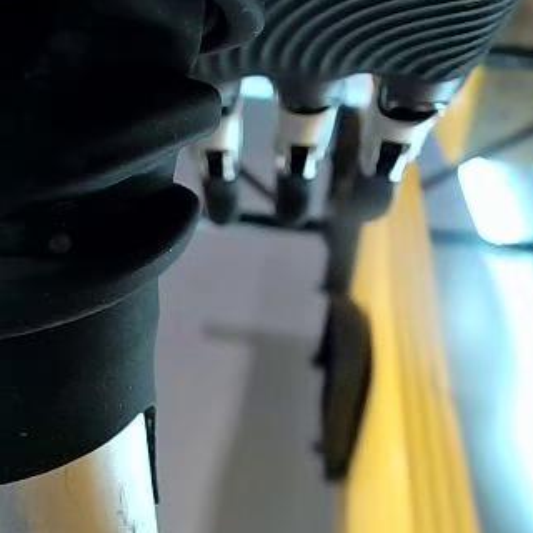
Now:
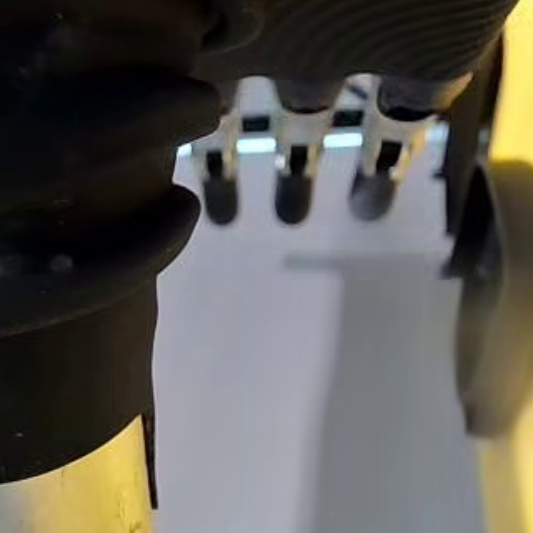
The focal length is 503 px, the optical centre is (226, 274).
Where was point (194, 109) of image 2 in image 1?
on the gripper
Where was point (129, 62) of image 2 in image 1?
on the gripper
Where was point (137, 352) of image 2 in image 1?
on the gripper
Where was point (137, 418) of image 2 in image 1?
on the gripper
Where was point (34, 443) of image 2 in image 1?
on the gripper
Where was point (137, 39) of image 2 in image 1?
on the gripper
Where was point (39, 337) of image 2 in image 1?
on the gripper
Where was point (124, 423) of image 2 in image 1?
on the gripper
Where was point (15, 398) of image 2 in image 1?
on the gripper
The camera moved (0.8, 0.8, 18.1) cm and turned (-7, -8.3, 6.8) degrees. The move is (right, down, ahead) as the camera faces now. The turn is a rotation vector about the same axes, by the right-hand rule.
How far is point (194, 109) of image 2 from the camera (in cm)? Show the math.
In image 1: it moves with the camera, so can't triangulate
Estimated depth ≈ 6.5 cm
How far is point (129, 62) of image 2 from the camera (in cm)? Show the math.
In image 1: it moves with the camera, so can't triangulate
Estimated depth ≈ 5.7 cm
